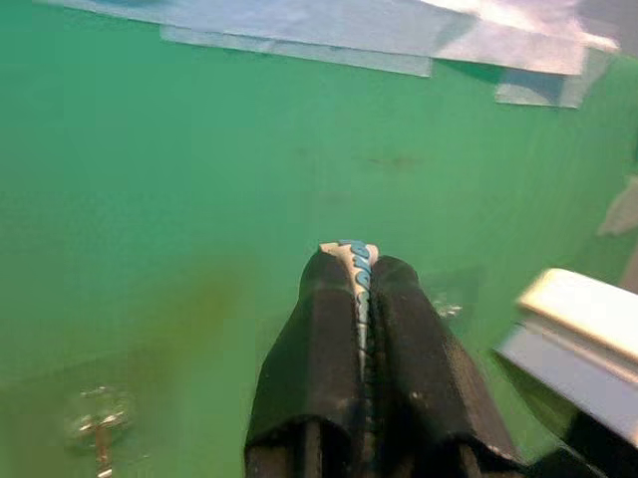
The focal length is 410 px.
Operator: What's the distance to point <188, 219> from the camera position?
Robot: 0.148 m
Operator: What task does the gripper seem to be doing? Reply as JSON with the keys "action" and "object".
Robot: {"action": "holding", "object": "thin white and blue item"}
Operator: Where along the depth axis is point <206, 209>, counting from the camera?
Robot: 0.150 m
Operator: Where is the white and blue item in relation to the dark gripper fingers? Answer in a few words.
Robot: Between the gripper fingers
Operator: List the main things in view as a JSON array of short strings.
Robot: ["dark gripper fingers", "thin white and blue item", "green surface", "pale tape strips", "white box-like object", "clear patch with a shiny bit of metal"]
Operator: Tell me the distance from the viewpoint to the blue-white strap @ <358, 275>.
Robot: 0.086 m
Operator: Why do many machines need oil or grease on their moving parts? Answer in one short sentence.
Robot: It reduces friction and wear between the parts.
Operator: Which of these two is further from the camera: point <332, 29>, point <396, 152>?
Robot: Point <396, 152>
